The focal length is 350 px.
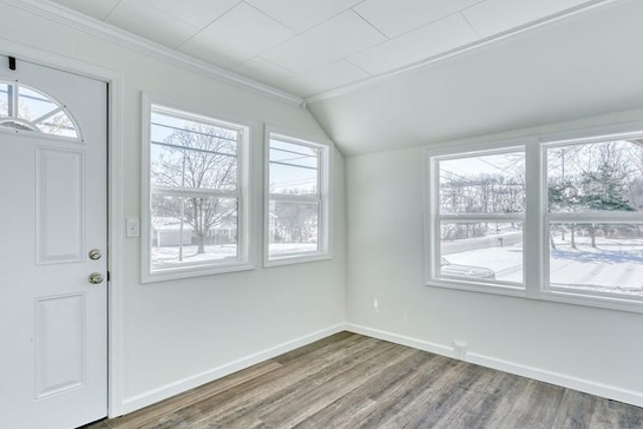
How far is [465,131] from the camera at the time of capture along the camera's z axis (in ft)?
10.3

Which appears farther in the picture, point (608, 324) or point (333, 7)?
point (608, 324)

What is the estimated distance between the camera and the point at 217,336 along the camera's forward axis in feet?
9.37

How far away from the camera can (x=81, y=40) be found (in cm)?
222

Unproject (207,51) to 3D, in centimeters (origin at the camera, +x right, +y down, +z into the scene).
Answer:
(-83, -120, 260)

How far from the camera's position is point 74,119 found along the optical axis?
221cm

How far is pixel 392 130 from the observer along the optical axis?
344 cm

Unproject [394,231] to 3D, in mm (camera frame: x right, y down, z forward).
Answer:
(797, 186, 3710)

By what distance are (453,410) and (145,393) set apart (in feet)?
7.01

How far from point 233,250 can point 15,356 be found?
1.50 metres

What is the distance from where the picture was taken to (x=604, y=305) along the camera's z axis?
247cm

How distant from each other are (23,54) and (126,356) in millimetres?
1907

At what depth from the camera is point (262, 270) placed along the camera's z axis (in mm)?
3211

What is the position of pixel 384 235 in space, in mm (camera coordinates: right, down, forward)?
(697, 229, 3795)

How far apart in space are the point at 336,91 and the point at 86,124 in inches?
79.2

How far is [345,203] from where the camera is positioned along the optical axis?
4135 millimetres

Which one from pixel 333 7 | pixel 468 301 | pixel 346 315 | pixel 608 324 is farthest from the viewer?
pixel 346 315

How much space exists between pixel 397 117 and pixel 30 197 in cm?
279

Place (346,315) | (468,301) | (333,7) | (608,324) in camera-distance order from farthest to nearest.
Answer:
(346,315)
(468,301)
(608,324)
(333,7)

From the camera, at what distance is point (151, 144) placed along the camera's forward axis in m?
2.58

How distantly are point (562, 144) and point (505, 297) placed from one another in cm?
136

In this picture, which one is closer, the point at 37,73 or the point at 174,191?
the point at 37,73
